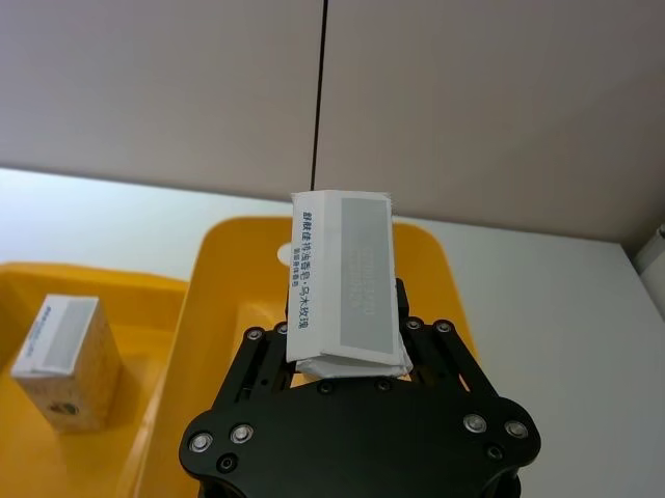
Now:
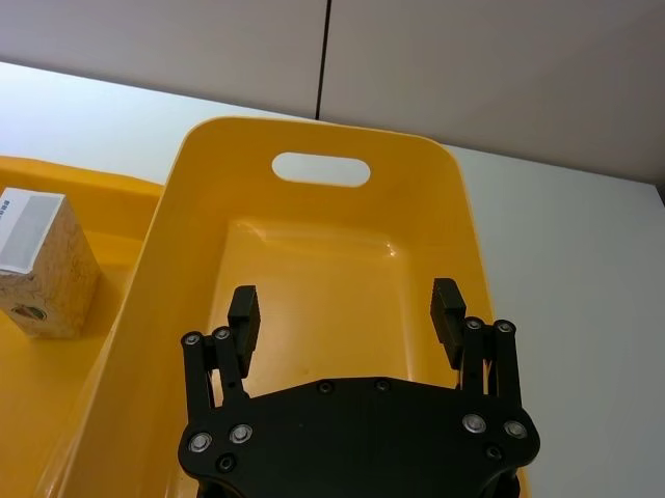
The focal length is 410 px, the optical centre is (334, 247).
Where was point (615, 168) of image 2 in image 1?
[584, 230]
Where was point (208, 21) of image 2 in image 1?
[213, 130]
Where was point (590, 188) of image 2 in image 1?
[565, 249]
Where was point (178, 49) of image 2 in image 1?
[186, 153]
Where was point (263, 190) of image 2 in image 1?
[269, 276]
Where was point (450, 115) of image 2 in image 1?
[431, 195]
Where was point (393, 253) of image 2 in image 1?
hidden
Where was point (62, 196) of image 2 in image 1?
[96, 299]
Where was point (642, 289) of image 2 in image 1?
[625, 341]
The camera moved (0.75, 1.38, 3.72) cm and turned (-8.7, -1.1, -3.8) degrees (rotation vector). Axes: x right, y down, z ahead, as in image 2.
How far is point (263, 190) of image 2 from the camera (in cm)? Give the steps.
In image 1: (269, 276)
Lens distortion: small
Corrected for the turn = (269, 276) rotated by (8.7, 1.1, 3.8) degrees = (277, 210)
Parallax in y = 210 - 190 = 20 px
Pixels from centre = 210 - 247 = -37 px
Depth = (focal length * move down - pixels from centre * move ahead) / parallax = (410 * 1.38 - (-37) * 3.72) / 20 = (565.8 - (-137.64)) / 20 = 703.44 / 20 = 35.2 cm
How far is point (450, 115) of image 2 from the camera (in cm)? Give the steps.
In image 1: (431, 195)
Lens distortion: small
Corrected for the turn = (431, 195) rotated by (8.7, 1.1, 3.8) degrees = (448, 137)
Parallax in y = 137 - 115 = 22 px
Pixels from centre = 137 - 247 = -110 px
Depth = (focal length * move down - pixels from centre * move ahead) / parallax = (410 * 1.38 - (-110) * 3.72) / 22 = (565.8 - (-409.2)) / 22 = 975 / 22 = 44.3 cm
